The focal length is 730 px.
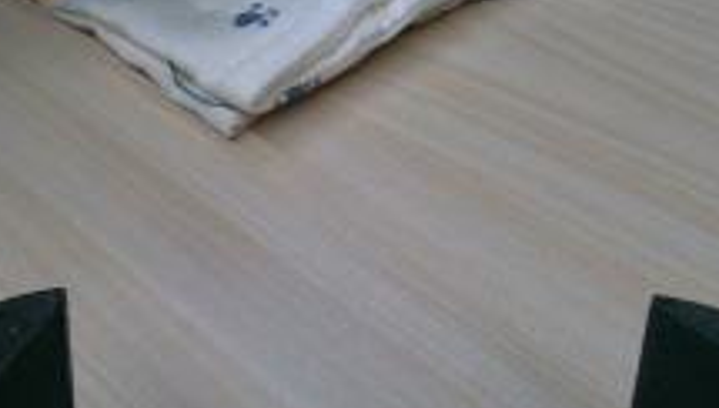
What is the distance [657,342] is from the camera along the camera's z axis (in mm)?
95

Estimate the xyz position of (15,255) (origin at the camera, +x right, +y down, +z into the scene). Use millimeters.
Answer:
(-86, 13, 174)

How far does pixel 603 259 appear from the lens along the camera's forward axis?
0.590 ft

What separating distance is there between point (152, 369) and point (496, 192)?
0.321 feet

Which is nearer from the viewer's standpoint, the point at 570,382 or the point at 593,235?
the point at 570,382

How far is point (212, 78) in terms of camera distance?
0.666ft

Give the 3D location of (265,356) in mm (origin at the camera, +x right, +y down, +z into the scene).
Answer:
(-21, 34, 157)

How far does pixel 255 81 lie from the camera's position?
0.199 metres

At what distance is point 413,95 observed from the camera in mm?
221

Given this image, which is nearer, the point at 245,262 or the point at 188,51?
the point at 245,262

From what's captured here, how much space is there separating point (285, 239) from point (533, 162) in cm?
7.1

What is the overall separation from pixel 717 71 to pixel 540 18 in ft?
0.181

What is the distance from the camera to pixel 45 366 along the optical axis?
0.265 ft

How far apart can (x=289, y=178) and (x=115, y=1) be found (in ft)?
0.301

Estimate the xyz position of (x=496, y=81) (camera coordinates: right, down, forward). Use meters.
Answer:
(0.040, -0.036, 0.227)

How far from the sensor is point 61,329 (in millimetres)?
85

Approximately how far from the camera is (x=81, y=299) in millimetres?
165

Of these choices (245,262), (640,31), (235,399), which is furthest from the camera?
(640,31)

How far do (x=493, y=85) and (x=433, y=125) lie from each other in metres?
0.026

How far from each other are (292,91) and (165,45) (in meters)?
0.042

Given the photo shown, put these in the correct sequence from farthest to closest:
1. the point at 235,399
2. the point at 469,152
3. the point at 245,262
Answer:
the point at 469,152 → the point at 245,262 → the point at 235,399

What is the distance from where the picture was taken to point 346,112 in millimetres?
215

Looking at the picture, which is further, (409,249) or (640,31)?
(640,31)
